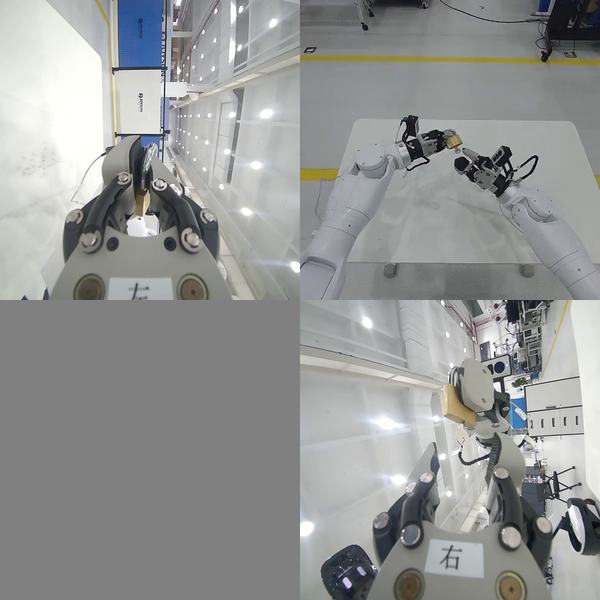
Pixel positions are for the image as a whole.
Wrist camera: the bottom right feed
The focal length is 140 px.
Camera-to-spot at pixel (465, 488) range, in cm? 661 centimetres
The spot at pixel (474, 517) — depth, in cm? 632 centimetres
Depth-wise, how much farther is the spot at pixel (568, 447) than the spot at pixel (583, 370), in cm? 230 centimetres
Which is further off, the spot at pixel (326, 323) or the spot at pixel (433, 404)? the spot at pixel (433, 404)
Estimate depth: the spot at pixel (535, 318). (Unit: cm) 354 centimetres
